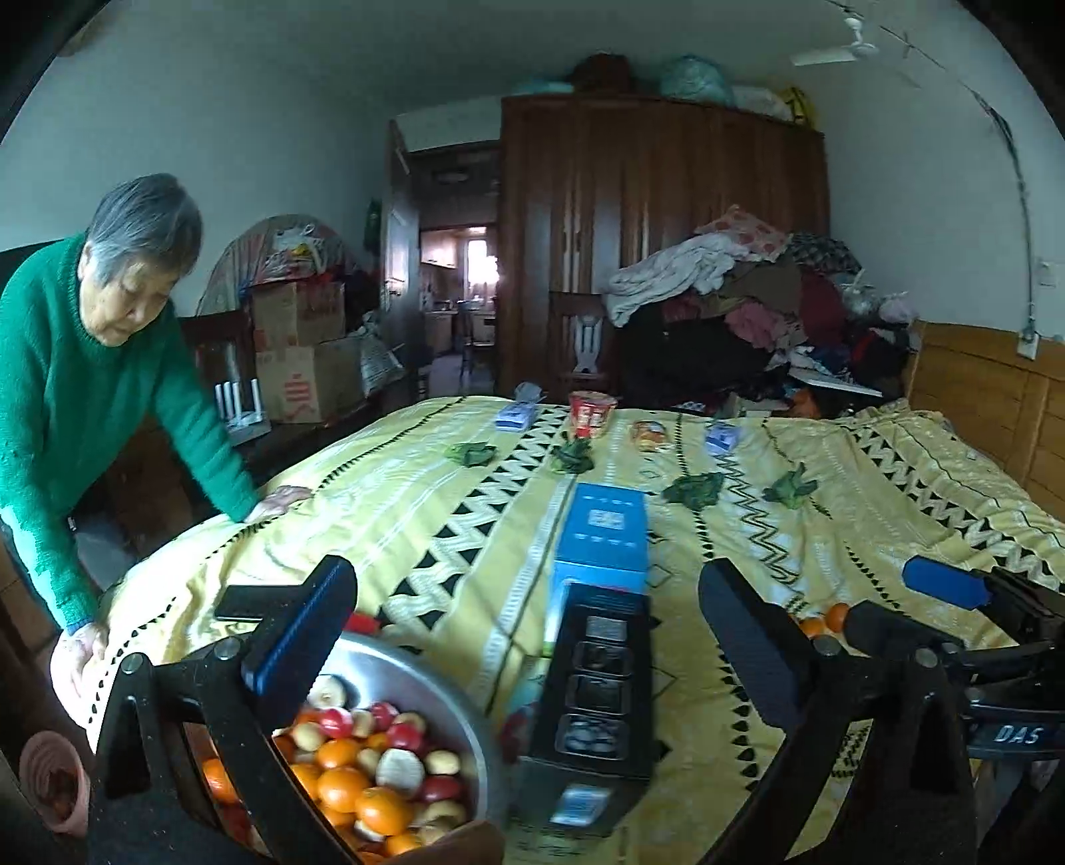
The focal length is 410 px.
- Is there a red cup in this image? (yes/no)
- Yes
- Give a pixel on the phone, and its distance along the optical axis in centimetres. Not visible? Then just say n/a.
- (x=247, y=608), 40.2 cm
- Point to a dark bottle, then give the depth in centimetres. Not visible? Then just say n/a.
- n/a
- How far does the metal bowl at (x=460, y=705) lie from the point of view of this shot? Not visible? Then just say n/a.
- The metal bowl at (x=460, y=705) is at a depth of 26.6 cm.
